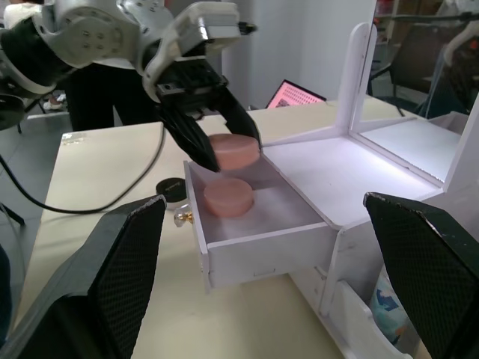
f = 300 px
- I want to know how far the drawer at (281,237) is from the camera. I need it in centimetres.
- 21.6 centimetres
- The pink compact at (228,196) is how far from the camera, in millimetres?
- 295 millimetres
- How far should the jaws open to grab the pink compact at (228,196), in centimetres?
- 4.8 centimetres
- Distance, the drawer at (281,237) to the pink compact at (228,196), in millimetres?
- 93 millimetres
